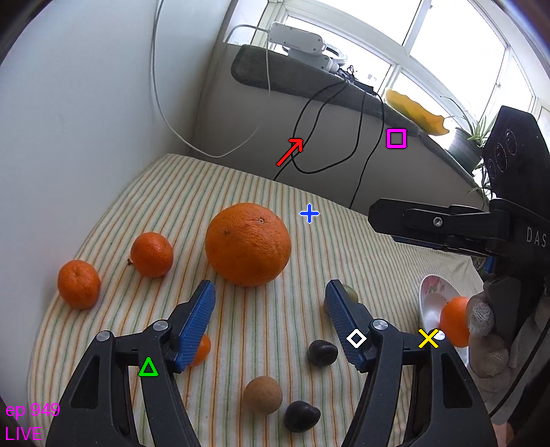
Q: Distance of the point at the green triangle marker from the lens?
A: 5.0cm
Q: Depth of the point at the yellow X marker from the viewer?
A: 5.7cm
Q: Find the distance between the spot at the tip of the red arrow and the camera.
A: 39.0cm
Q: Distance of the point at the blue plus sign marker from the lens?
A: 28.8cm
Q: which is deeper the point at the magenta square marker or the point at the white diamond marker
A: the point at the magenta square marker
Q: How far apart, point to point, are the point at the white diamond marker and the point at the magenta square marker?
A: 46.3cm
